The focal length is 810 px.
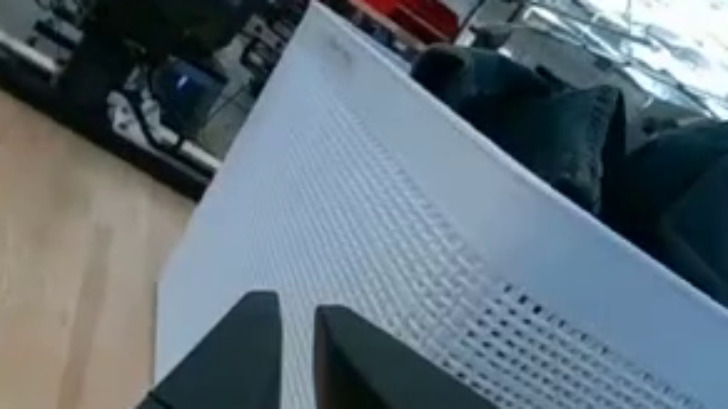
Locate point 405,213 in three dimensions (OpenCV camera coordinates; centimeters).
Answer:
(1.2, 0.3, 25.9)

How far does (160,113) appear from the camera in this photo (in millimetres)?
729

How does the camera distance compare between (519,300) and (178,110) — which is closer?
(519,300)

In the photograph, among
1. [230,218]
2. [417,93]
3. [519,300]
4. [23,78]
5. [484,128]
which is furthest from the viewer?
[23,78]

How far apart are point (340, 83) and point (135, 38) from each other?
398mm

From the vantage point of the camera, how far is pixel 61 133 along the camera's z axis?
26.53 inches

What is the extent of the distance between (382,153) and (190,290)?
0.208 metres

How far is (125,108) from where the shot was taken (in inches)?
28.68

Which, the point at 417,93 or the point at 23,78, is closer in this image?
the point at 417,93

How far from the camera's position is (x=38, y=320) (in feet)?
1.378

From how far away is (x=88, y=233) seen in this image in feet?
1.793

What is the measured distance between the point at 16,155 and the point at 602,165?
0.413 m

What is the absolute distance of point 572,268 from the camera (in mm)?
221

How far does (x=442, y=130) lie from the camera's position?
26.0 centimetres

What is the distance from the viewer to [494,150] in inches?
9.02

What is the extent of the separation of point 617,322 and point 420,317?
5.1cm

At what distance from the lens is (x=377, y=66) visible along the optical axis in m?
0.334

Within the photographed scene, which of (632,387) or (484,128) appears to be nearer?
(632,387)

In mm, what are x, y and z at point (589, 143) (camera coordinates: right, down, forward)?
(89, -25, 353)

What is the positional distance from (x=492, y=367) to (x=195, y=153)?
570mm

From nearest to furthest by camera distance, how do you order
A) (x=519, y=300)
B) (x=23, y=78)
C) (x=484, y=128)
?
(x=519, y=300), (x=484, y=128), (x=23, y=78)

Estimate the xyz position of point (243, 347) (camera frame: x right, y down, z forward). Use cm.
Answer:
(-1.4, 1.6, 8.9)

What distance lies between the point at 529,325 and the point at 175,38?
55.5 centimetres
